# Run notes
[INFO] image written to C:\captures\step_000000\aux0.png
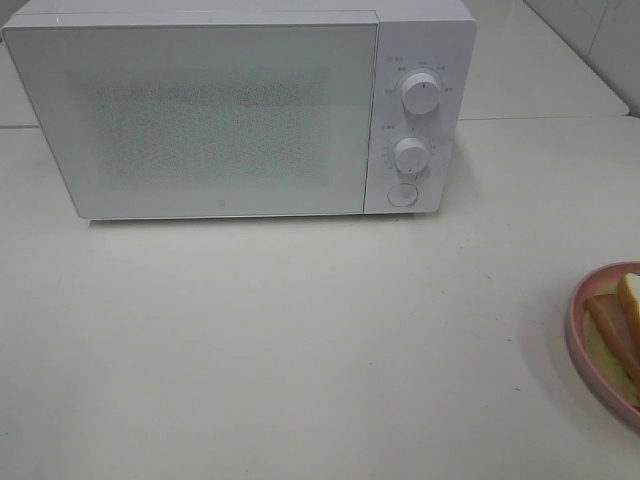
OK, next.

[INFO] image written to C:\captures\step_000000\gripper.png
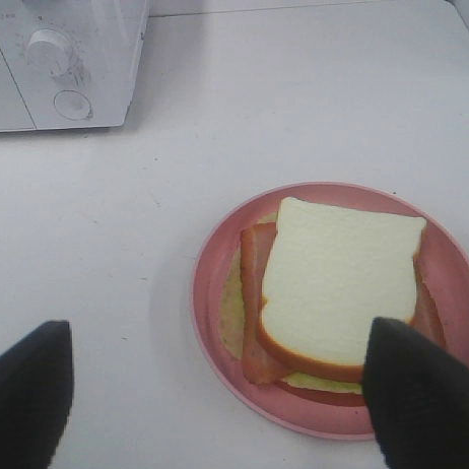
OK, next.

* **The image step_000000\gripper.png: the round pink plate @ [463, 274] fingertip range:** 31.6 centimetres
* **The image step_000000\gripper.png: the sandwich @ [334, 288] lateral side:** Right
